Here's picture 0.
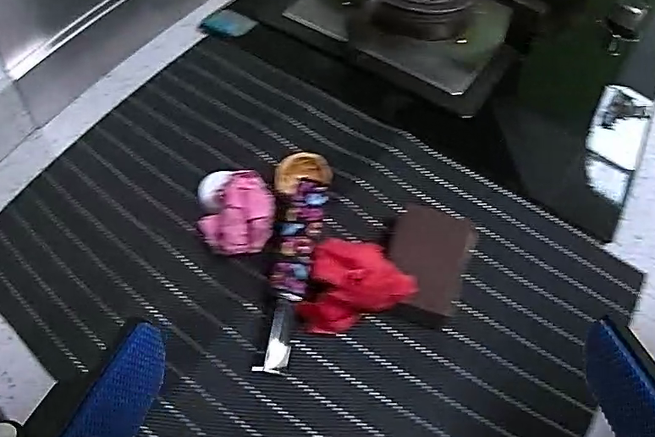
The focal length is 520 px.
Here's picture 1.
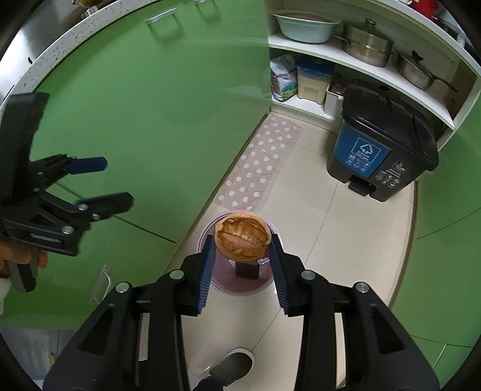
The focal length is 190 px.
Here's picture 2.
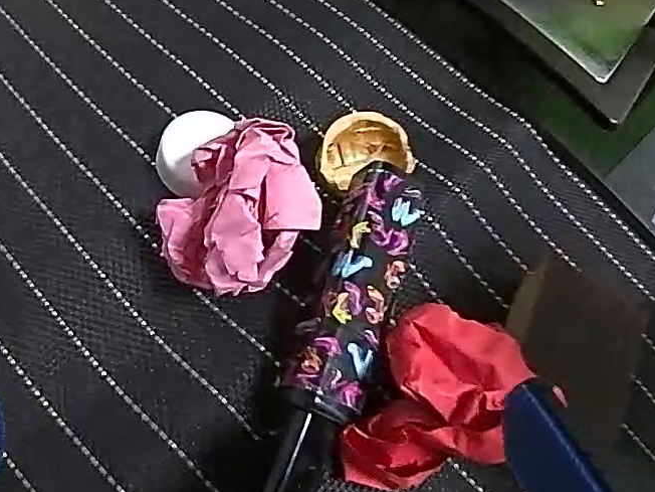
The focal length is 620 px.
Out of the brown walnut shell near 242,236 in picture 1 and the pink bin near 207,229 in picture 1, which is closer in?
Between the brown walnut shell near 242,236 in picture 1 and the pink bin near 207,229 in picture 1, the one more in the foreground is the brown walnut shell.

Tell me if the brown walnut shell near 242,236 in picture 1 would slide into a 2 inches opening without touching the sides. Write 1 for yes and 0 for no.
1

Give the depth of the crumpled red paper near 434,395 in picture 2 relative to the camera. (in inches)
The z-distance from the camera to the crumpled red paper near 434,395 in picture 2 is 6.0 inches.

